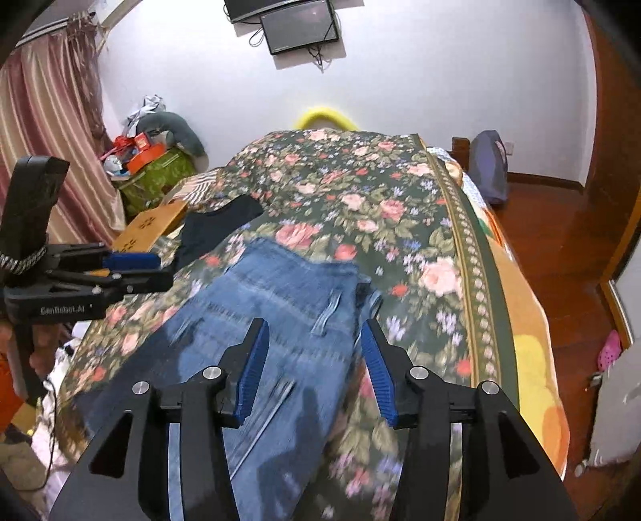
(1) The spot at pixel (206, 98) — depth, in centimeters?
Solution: 127.7
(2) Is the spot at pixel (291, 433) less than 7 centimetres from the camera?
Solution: no
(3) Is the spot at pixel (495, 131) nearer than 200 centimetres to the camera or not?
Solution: yes
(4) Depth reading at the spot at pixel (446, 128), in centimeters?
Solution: 119.3
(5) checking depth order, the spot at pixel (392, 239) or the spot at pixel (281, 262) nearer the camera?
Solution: spot at pixel (281, 262)
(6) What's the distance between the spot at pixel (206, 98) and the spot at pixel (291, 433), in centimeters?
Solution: 182.8
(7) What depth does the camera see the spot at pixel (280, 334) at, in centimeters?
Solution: 20.9
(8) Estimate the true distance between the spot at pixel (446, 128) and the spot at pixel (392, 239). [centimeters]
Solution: 136.9
